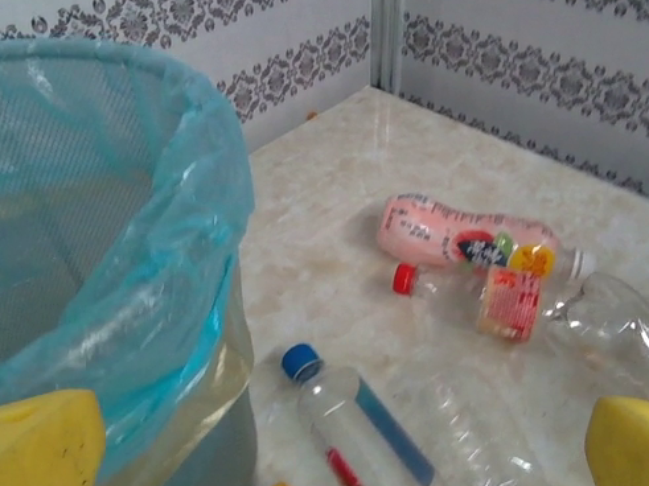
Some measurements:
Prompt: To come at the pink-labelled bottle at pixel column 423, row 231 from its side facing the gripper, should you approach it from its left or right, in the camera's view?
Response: left

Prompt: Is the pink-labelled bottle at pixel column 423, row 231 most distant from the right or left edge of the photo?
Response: left

